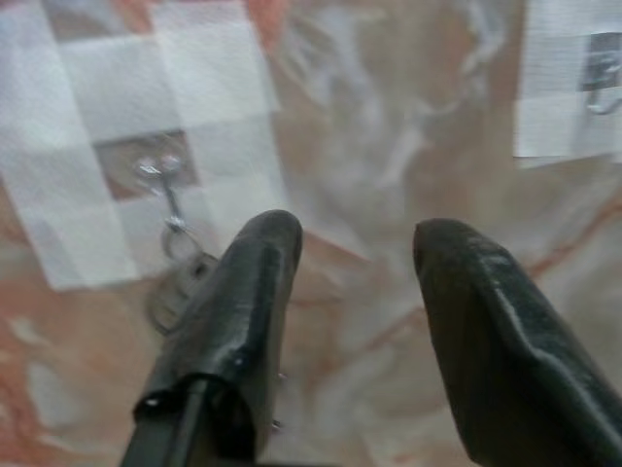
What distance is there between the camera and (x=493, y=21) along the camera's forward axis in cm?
16.8

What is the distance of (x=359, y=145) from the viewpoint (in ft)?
0.554

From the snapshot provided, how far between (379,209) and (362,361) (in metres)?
0.082

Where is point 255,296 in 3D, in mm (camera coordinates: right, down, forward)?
(-9, 11, 62)

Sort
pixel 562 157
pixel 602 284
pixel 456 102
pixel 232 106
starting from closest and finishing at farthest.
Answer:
pixel 232 106
pixel 456 102
pixel 562 157
pixel 602 284

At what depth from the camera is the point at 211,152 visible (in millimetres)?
155

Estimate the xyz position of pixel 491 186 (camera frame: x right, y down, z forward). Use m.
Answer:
(0.090, -0.020, 0.192)

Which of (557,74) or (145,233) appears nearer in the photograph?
(145,233)

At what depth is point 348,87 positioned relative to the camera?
16.1cm

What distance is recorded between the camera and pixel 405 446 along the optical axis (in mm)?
232

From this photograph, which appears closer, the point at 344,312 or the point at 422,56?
the point at 422,56

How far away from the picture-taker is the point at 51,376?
0.165 metres

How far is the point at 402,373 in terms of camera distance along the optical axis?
0.214m

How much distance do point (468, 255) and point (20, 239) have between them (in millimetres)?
157

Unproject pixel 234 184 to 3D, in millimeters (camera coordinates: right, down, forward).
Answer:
(-31, -17, 160)

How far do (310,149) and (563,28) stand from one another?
0.129 m

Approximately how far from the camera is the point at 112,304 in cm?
16.2

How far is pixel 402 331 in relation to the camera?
0.674 feet

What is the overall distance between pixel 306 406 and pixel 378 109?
0.499 ft

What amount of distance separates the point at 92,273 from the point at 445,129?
0.535ft

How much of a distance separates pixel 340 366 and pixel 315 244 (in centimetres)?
7.0

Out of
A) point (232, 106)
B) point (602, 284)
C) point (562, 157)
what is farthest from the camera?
point (602, 284)
